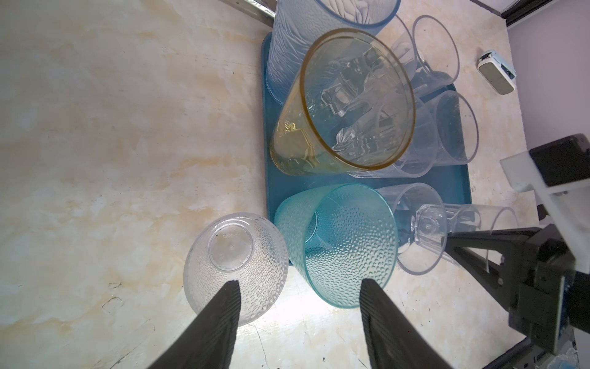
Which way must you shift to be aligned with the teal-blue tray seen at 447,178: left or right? right
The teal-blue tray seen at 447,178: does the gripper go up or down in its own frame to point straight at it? down
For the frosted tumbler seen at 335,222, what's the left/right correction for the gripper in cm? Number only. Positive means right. 4.0
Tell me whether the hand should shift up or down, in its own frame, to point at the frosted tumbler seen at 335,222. down
